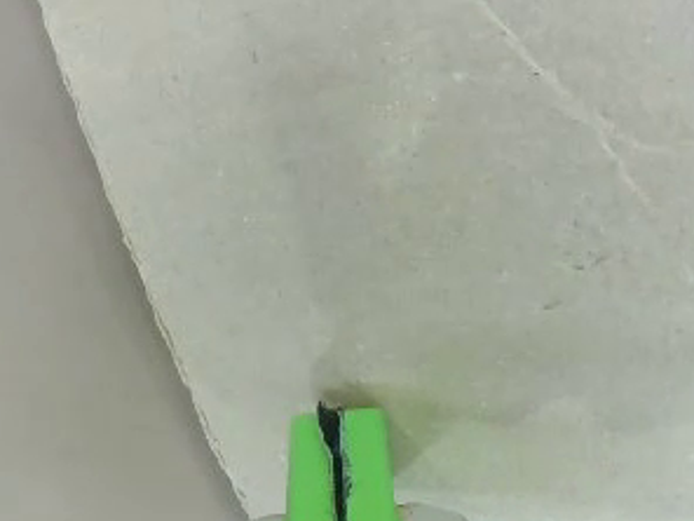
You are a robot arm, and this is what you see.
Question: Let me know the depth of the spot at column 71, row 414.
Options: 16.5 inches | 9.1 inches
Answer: 9.1 inches

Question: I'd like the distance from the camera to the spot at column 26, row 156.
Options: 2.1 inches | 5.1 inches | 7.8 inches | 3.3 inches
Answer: 7.8 inches

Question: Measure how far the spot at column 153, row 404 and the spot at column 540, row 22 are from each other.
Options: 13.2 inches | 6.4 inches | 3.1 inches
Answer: 6.4 inches

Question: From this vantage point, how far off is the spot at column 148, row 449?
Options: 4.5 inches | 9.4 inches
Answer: 9.4 inches

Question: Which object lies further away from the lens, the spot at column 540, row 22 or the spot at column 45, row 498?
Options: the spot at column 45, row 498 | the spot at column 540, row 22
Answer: the spot at column 45, row 498

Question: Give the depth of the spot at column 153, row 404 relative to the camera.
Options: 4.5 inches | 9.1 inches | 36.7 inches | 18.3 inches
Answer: 9.1 inches

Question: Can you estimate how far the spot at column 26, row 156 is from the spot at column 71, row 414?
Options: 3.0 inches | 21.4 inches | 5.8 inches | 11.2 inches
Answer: 3.0 inches

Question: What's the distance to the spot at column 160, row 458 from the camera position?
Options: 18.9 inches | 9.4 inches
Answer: 9.4 inches

